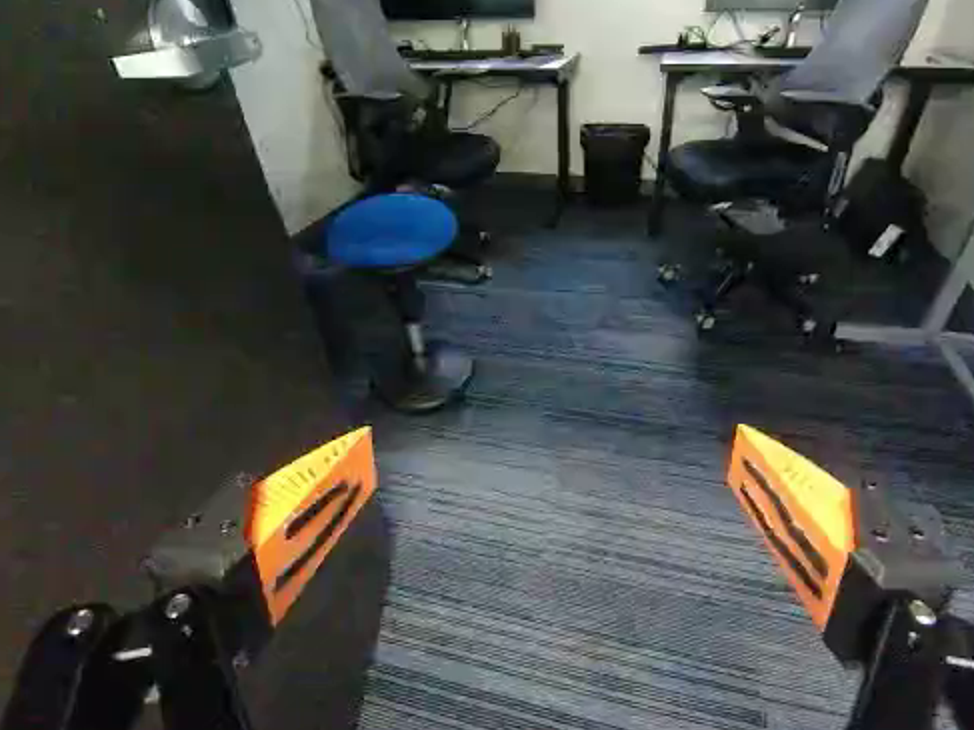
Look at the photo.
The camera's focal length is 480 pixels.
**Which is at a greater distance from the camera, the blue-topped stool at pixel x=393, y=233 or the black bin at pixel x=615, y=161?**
The farther one is the black bin.

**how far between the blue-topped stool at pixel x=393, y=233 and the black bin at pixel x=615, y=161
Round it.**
They're about 1.75 metres apart.

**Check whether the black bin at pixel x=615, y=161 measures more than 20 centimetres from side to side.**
yes

